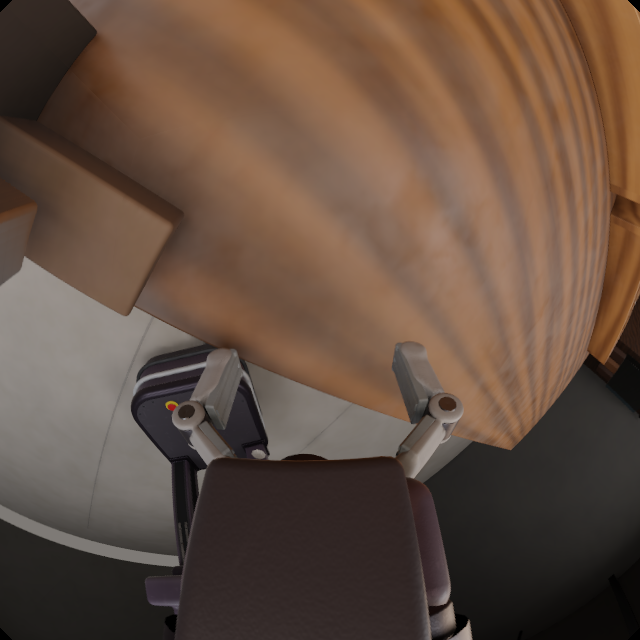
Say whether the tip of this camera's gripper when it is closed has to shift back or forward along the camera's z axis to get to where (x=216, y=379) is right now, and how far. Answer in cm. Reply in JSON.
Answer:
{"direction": "back", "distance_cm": 2.1}

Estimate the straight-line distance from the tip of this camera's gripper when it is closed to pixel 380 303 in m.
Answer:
0.05

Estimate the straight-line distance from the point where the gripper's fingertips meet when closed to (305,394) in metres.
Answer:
1.32

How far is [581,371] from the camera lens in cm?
245.4

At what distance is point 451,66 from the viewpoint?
81 millimetres

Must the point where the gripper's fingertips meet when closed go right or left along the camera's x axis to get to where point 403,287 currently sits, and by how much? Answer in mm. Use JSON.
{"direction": "right", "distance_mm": 48}

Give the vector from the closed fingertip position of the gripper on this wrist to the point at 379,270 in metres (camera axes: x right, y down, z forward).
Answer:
(0.032, -0.042, 0.013)

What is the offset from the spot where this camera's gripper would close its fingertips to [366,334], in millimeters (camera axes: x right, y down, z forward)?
(28, -9, 33)

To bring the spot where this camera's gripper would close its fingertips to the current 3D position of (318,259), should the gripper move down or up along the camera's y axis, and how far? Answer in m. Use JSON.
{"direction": "up", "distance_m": 0.044}

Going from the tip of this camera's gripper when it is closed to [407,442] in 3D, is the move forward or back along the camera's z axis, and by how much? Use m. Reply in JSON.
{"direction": "back", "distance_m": 0.046}

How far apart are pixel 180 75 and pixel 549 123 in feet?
0.82

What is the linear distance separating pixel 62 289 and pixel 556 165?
1299mm

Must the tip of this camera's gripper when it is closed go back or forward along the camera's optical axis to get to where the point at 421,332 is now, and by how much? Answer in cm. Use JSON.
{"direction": "forward", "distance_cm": 5.0}

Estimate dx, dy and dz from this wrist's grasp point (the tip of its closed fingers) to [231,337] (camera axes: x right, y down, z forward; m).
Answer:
(-0.040, -0.009, 0.004)

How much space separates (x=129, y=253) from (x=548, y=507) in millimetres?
4400

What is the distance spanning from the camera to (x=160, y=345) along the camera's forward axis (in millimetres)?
956

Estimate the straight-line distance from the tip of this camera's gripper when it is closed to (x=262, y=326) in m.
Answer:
0.03

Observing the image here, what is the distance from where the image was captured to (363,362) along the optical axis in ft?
0.54

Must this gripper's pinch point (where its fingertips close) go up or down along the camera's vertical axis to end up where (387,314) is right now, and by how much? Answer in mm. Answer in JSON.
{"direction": "up", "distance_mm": 20}

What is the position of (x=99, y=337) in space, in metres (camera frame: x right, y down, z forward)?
(-0.898, 0.071, 0.830)
